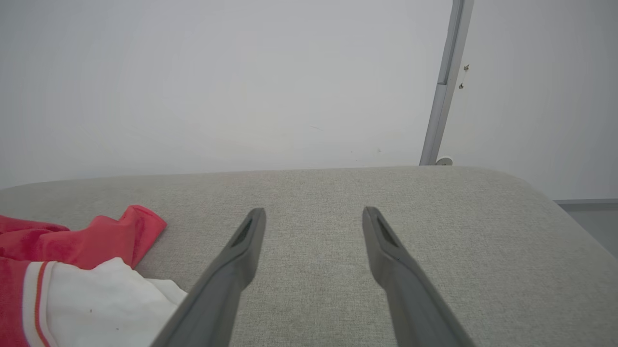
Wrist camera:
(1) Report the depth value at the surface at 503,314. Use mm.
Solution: 200 mm.
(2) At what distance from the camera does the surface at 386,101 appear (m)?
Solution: 0.519 m.
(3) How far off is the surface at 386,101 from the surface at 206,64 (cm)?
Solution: 38.1 cm.
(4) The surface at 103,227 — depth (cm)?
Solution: 24.6 cm.
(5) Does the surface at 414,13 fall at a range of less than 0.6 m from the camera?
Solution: Yes.
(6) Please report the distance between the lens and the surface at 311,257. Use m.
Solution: 0.258 m.
